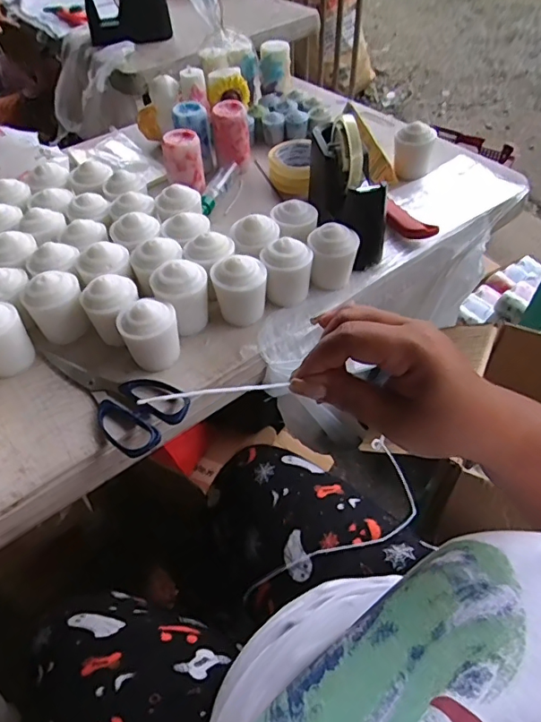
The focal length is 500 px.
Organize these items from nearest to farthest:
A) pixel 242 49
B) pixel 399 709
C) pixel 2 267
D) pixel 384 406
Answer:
pixel 399 709 → pixel 384 406 → pixel 2 267 → pixel 242 49

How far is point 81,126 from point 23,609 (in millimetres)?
1076

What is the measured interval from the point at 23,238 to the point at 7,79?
1143mm

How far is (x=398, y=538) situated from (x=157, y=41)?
1263 millimetres

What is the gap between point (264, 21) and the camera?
1.353 metres

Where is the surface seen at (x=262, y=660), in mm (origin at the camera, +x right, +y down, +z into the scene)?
(-5, 209, 348)

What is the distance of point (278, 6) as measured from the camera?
4.304 feet

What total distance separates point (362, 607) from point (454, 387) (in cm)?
17.4

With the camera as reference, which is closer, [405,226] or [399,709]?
[399,709]

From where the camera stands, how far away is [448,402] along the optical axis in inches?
10.08

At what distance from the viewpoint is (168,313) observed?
0.495 meters

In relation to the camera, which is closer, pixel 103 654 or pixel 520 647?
pixel 520 647

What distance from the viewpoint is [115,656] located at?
0.492 m

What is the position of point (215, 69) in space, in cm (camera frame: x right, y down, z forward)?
(-9.3, -49.0, 83.7)

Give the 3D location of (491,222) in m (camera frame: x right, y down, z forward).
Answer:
(0.311, -0.195, 0.701)

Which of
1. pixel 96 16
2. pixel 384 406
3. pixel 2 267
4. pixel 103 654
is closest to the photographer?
pixel 384 406

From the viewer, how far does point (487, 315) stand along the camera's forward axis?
111.9 centimetres

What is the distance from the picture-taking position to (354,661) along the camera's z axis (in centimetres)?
23.6

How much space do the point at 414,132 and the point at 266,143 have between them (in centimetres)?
26.1

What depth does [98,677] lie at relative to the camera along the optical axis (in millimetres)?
475

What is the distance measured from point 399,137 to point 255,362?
413 mm

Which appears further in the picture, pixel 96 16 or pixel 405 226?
pixel 96 16

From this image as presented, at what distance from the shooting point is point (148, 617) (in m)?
0.547
